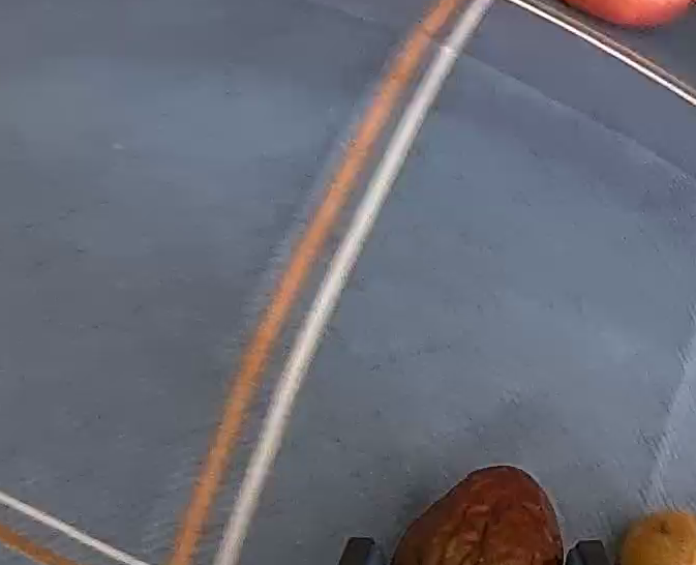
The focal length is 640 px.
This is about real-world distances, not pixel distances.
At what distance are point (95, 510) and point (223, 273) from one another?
62 millimetres

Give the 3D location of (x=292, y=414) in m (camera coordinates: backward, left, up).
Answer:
(-0.140, 0.013, -0.029)

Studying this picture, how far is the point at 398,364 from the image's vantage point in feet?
0.49

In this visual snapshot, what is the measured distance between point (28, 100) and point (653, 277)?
0.625 ft

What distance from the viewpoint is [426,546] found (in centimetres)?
10.8

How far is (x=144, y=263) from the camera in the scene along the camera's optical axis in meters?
0.15

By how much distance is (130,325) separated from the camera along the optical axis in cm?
14.3

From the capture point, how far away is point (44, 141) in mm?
160

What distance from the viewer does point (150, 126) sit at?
166mm

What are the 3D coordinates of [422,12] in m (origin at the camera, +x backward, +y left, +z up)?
(-0.201, -0.022, 0.092)

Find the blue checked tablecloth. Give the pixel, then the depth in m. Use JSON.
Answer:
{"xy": [43, 240], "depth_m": 0.148}

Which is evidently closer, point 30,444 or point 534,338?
point 30,444

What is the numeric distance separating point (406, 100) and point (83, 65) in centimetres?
9.8

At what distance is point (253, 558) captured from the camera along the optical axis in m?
0.12

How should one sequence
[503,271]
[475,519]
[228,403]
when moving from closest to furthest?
[475,519] → [228,403] → [503,271]

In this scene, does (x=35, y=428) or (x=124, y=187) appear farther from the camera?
(x=124, y=187)

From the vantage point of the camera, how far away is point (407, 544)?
0.11m

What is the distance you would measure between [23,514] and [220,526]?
4.6 cm
